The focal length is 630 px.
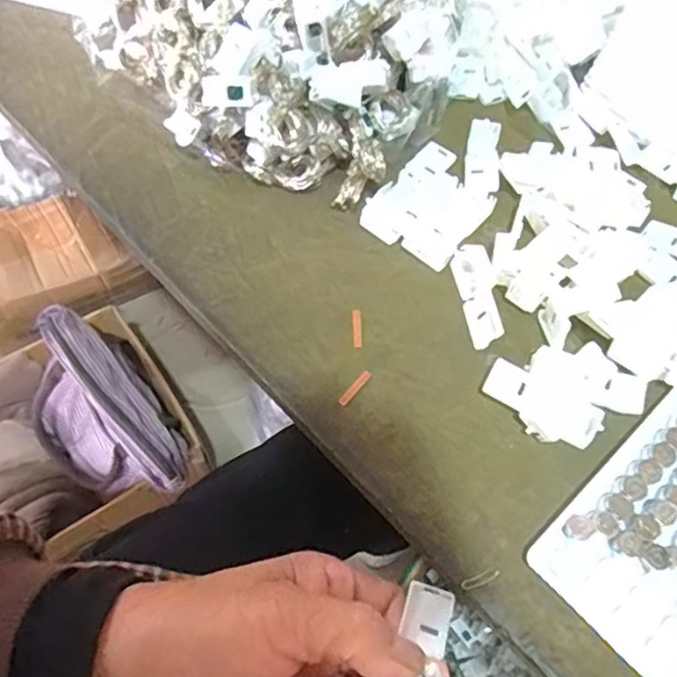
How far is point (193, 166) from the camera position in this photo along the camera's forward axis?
38.1 centimetres

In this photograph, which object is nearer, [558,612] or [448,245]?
[558,612]

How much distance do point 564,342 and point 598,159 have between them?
13.8 centimetres

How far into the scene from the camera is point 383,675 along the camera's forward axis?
23.1cm

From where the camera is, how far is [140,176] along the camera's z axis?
377mm

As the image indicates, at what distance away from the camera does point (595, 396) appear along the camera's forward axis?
0.300 metres

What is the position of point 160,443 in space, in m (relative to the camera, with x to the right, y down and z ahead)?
(-0.228, 0.135, 0.803)

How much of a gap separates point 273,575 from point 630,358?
0.198 m

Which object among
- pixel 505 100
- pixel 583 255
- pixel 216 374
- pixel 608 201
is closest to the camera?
pixel 583 255

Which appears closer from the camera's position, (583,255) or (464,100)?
(583,255)

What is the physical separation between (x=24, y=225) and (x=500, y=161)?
79.9cm

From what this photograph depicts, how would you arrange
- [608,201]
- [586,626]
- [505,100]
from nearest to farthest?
[586,626], [608,201], [505,100]

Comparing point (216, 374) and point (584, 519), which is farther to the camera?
point (216, 374)

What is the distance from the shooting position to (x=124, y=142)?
0.389m

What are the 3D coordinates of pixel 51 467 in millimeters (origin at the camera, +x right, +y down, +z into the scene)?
(-393, 177, 859)

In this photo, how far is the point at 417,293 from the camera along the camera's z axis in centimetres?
33.9

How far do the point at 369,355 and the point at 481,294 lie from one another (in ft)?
0.224

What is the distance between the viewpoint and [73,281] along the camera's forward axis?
986mm

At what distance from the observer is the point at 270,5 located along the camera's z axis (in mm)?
349

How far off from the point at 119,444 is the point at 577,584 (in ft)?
2.123

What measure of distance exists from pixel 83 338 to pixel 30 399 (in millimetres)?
142

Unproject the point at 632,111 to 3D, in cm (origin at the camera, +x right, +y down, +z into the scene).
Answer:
(18.4, -14.1, 39.2)

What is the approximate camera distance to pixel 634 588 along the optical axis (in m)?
0.263
